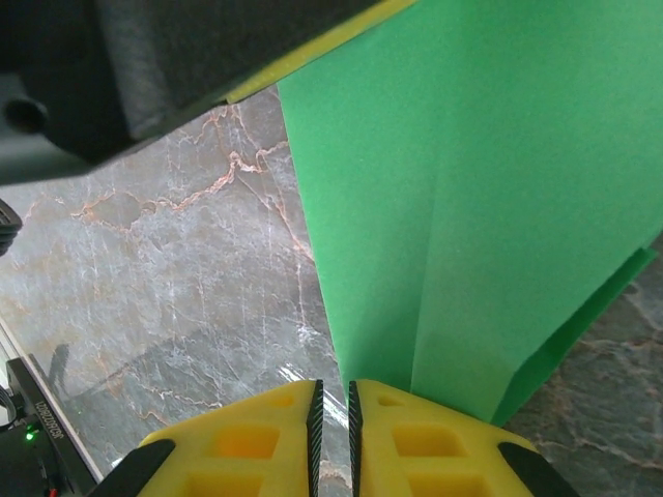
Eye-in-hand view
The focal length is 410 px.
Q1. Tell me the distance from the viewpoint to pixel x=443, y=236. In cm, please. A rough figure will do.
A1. 8 centimeters

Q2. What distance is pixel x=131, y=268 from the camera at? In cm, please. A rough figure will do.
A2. 18 centimeters

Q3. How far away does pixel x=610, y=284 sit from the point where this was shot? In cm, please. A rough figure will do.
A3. 6 centimeters

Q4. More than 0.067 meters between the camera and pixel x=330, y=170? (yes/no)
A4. Yes

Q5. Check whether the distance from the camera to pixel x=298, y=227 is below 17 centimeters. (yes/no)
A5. Yes

